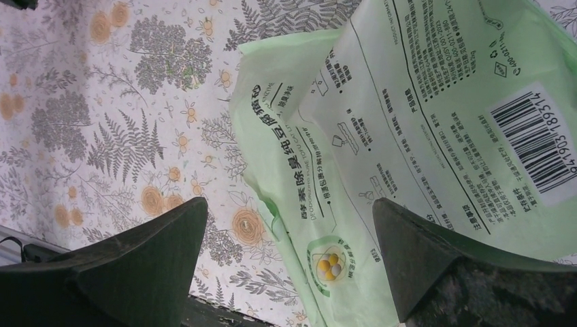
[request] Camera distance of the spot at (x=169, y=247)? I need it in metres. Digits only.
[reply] 0.10
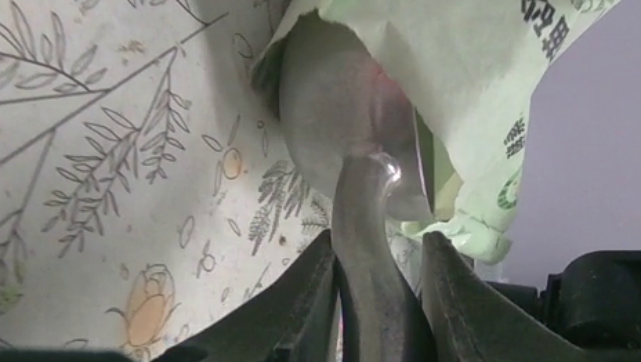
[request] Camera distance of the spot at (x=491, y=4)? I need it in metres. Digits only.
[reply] 0.16
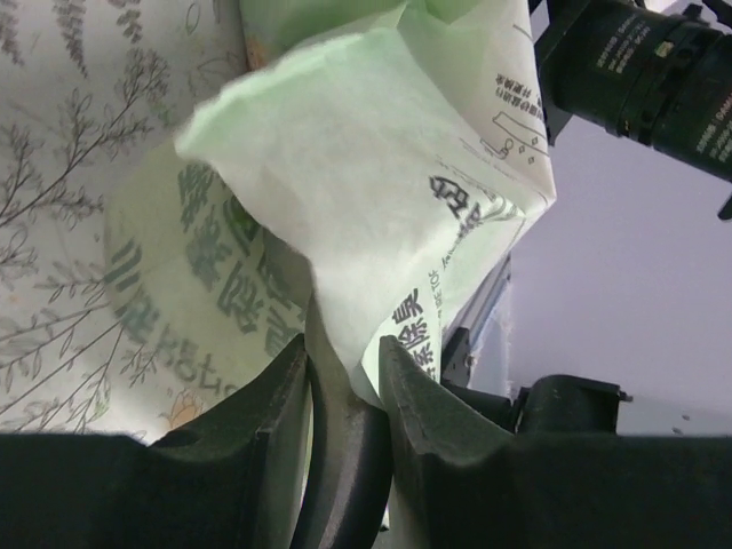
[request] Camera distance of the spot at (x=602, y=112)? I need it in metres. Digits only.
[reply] 0.25
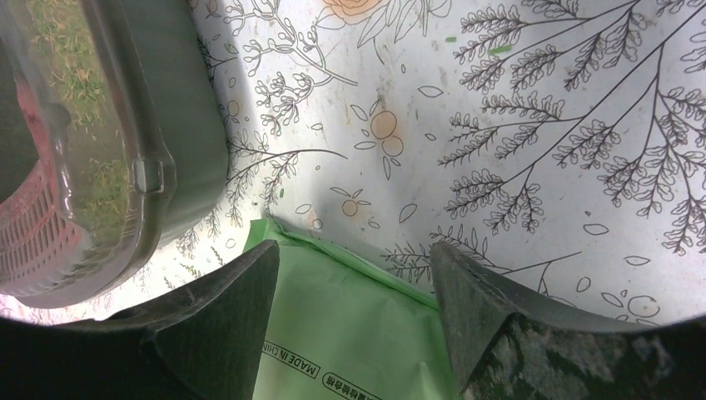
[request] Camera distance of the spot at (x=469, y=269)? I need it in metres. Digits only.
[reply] 0.11
